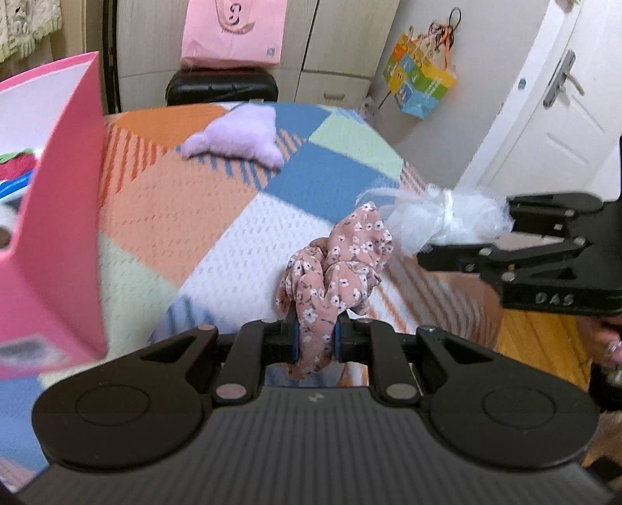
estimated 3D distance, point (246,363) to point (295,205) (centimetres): 20
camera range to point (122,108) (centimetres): 81
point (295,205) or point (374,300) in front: point (374,300)
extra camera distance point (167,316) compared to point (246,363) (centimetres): 9
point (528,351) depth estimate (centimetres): 98
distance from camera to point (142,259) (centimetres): 19
